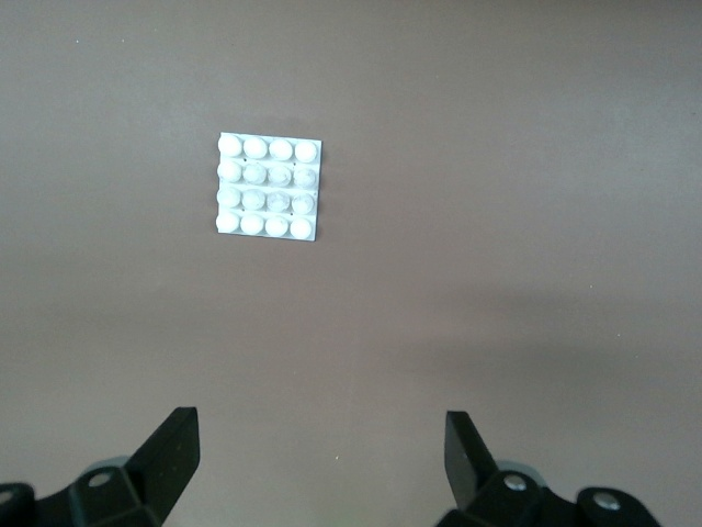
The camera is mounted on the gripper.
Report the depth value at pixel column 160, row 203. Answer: About 0.562 m.
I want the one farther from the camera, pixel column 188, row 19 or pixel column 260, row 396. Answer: That would be pixel column 260, row 396.
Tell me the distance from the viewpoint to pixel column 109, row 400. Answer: I'd say 0.617 m.
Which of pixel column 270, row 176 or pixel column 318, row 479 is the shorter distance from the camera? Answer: Pixel column 270, row 176 is nearer the lens.
